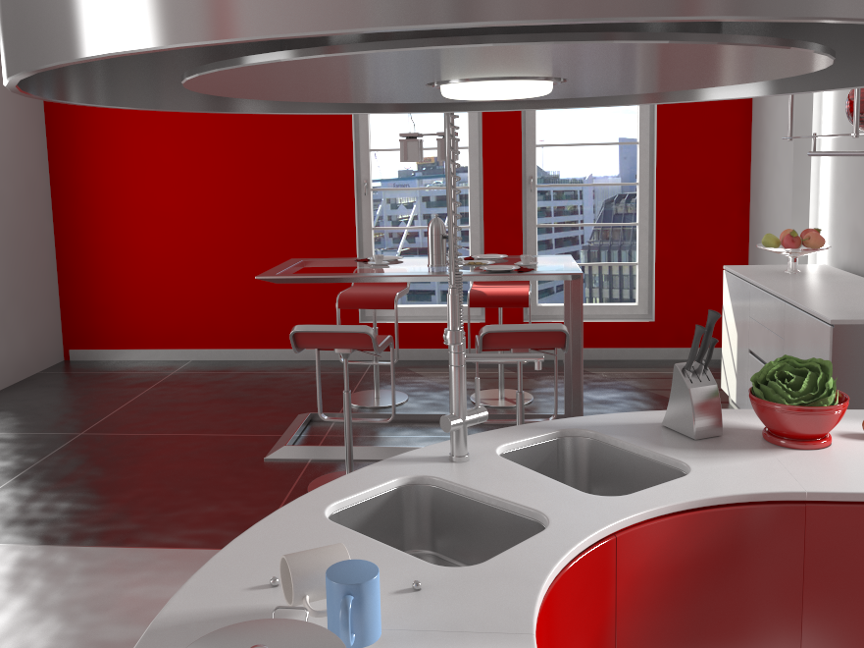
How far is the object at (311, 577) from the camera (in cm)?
139.1
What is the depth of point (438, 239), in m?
4.768
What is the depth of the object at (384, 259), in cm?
514.7
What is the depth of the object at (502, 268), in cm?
457.0
